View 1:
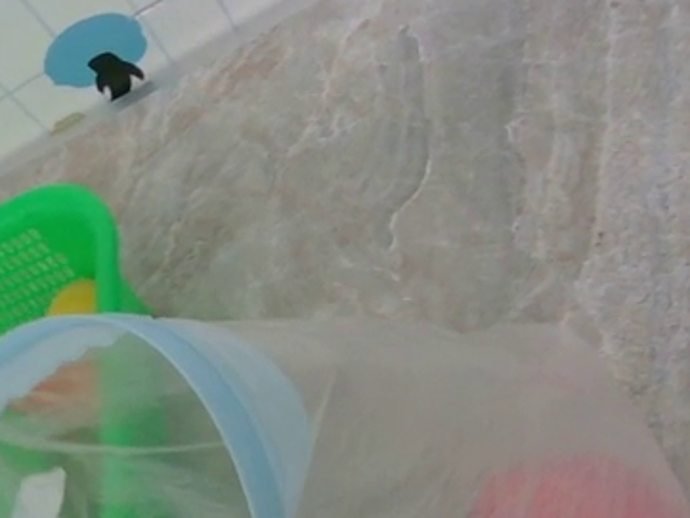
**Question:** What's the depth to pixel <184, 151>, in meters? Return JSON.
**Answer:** {"answer_m": 0.539}

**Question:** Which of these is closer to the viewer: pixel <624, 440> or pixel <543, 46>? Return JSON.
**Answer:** {"answer": "pixel <624, 440>"}

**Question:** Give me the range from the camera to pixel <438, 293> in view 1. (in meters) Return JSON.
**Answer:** {"answer_m": 0.407}

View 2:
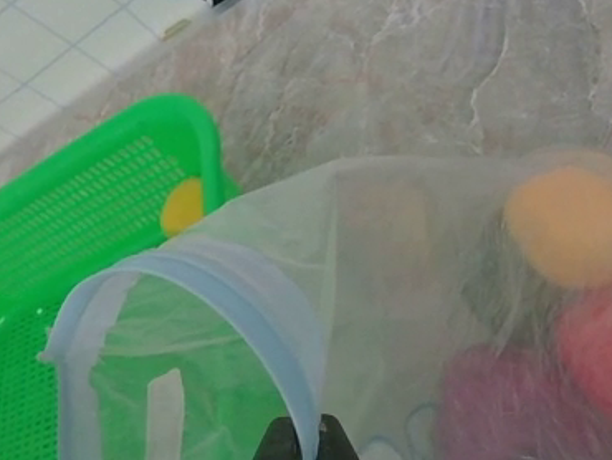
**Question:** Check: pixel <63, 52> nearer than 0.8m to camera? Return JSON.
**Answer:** {"answer": true}

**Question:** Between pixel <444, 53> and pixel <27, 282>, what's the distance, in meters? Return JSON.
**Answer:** {"answer_m": 0.399}

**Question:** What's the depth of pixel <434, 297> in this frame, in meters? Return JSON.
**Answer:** {"answer_m": 0.342}

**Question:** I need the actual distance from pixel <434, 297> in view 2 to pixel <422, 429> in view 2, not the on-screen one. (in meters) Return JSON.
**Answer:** {"answer_m": 0.070}

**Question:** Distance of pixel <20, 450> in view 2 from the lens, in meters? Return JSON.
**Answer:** {"answer_m": 0.509}

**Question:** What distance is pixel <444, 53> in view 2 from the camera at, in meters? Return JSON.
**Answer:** {"answer_m": 0.423}

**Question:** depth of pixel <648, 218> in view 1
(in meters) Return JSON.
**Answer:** {"answer_m": 0.384}

